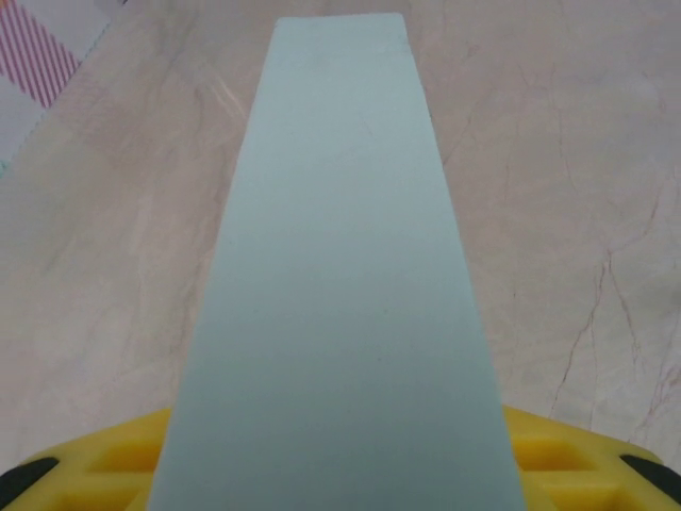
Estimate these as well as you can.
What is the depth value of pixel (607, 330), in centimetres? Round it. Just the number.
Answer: 15
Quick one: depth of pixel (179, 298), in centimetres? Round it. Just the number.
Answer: 24
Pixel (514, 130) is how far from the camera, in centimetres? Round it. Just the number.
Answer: 21
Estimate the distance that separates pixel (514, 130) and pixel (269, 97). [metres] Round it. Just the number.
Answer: 0.15
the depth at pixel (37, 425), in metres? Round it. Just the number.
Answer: 0.24
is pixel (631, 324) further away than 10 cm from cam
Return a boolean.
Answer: true
